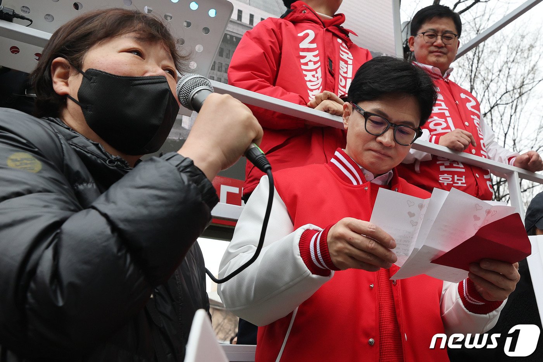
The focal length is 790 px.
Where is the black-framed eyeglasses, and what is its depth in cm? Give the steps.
Position in the image: (384, 126)
Opposite edges: (351, 103), (416, 138)
Size in the image = √((416 − 351)² + (138 − 103)²) = 74 px
Actual size ≈ 15.3 cm
Distance from the camera = focal length × actual size ÷ size in the image = 790 × 15.3 ÷ 74 = 163.3 cm
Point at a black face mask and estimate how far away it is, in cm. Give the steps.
Position in the image: (127, 110)
Opposite edges: (80, 89), (171, 129)
Size in the image = √((171 − 80)² + (129 − 89)²) = 99 px
Actual size ≈ 15.2 cm
Distance from the camera = focal length × actual size ÷ size in the image = 790 × 15.2 ÷ 99 = 121.3 cm
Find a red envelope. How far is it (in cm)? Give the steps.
Position in the image: (490, 244)
Opposite edges: (433, 262), (525, 233)
Size in the image = √((525 − 433)² + (262 − 233)²) = 96 px
Actual size ≈ 15.4 cm
Distance from the camera = focal length × actual size ÷ size in the image = 790 × 15.4 ÷ 96 = 126.7 cm
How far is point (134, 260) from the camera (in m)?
0.947
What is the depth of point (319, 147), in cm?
184.7
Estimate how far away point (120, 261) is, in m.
0.934
